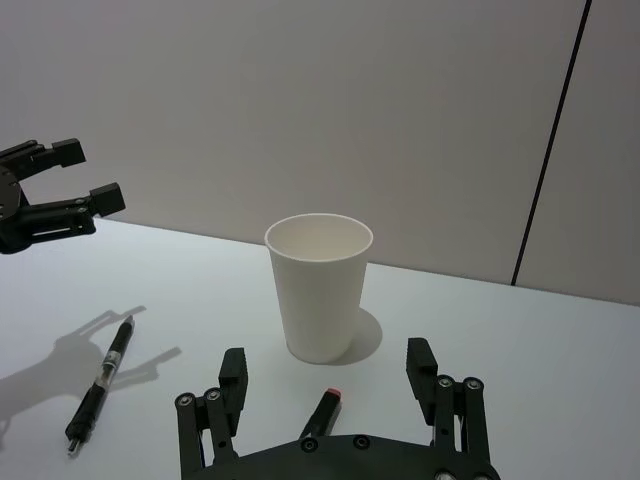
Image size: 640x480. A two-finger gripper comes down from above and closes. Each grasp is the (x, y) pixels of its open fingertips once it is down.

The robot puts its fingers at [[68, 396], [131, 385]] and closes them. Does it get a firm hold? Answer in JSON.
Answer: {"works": true}

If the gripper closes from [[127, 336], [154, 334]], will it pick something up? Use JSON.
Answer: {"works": false, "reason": "finger_hits_object"}

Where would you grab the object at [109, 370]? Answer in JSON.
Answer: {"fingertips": [[88, 376], [128, 373]]}

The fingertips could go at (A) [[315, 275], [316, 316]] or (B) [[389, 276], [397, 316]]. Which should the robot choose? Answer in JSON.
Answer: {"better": "A", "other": "misses"}

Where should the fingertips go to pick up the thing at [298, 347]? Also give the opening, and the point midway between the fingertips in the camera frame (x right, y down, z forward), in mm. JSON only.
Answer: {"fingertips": [[258, 279], [371, 288]], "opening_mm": 89, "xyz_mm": [-3, 34, 309]}

